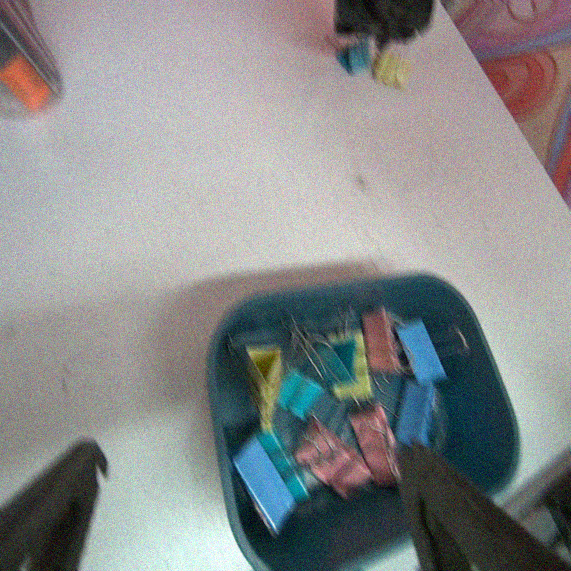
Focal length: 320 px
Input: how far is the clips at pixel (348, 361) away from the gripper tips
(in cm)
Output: 17.4
